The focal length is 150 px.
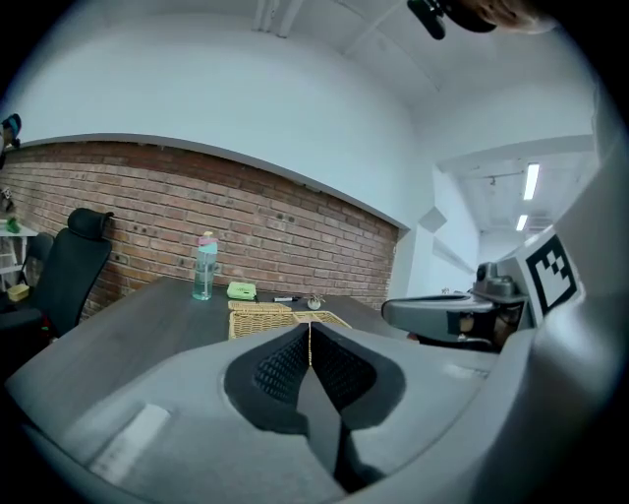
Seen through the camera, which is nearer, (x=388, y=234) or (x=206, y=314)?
(x=206, y=314)

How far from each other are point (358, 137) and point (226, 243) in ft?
3.742

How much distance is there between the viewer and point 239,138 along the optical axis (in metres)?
0.585

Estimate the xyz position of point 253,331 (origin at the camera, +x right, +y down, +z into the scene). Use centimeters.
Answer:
(-16.5, 22.2, 35.9)

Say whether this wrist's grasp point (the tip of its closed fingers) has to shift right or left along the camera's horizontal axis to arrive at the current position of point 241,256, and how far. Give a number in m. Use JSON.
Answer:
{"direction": "left", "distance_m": 0.404}

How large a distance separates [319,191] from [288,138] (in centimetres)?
38.2

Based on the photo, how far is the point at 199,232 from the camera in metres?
0.657

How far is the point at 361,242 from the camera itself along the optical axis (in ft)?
3.722

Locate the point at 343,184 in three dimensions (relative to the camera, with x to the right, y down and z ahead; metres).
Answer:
(0.186, -0.410, 0.869)

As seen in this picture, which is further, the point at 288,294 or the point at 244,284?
the point at 288,294

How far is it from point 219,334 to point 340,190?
902mm

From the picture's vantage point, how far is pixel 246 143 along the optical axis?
60.4 centimetres

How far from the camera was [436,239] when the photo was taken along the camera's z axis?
157.5cm

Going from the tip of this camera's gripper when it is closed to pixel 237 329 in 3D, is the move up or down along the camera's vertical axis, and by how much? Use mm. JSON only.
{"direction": "down", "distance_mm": 154}

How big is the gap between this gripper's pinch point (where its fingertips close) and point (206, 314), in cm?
50.7

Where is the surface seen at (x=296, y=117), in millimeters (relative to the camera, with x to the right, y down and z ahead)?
(-102, -785, 701)

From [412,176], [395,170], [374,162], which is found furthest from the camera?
[412,176]

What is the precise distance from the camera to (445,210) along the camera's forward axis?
1.196 m

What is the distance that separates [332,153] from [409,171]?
93.9 cm

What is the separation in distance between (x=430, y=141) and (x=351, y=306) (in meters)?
1.913

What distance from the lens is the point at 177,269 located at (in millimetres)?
611

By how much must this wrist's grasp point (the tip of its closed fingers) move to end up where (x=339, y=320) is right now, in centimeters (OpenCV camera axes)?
(7.2, 16.2, 31.5)

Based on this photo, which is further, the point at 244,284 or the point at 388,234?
the point at 388,234

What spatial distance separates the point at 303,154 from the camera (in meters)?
0.740

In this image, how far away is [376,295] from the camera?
1.263 metres

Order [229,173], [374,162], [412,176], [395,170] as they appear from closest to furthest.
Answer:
[229,173] → [374,162] → [395,170] → [412,176]

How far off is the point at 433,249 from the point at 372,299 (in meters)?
1.250
